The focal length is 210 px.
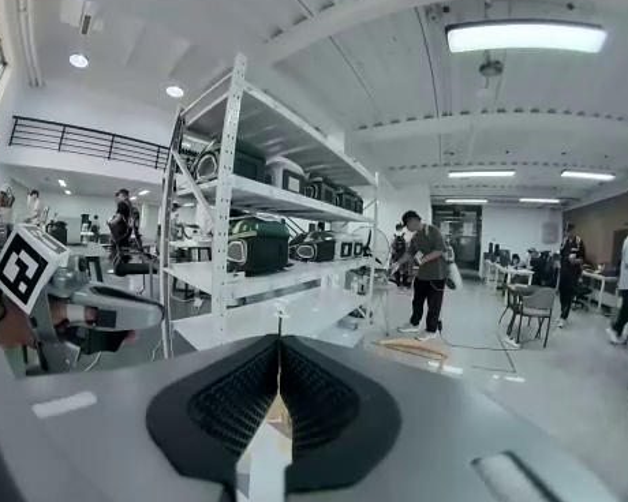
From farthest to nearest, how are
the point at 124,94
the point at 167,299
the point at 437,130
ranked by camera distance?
1. the point at 124,94
2. the point at 437,130
3. the point at 167,299

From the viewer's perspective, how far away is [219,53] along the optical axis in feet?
3.535

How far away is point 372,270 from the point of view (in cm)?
224.2

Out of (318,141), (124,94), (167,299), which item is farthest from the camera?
(124,94)

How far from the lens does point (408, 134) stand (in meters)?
2.536

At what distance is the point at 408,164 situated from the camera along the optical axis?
4081 mm

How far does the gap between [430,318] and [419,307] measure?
0.243 metres

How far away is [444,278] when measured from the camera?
234.5 cm

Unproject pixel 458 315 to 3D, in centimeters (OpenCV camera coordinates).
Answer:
(234.8, 106.5, 302.1)

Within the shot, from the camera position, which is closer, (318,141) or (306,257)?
(318,141)

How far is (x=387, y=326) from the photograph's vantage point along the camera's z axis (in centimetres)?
269.9

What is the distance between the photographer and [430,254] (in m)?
2.340

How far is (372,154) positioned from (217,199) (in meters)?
3.722

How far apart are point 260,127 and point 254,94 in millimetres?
315

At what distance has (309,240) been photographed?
155.8cm

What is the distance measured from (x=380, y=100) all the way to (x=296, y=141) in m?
1.675

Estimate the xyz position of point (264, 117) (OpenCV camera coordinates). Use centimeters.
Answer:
(-24.0, -67.9, 90.4)

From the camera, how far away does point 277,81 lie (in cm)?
150.5

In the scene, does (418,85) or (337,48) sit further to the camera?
(418,85)

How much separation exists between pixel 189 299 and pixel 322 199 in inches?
84.54

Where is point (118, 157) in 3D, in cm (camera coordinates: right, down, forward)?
(-561.0, -266.6, 400.8)

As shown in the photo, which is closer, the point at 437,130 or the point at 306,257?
the point at 306,257

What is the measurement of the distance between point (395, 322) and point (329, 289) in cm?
126.7
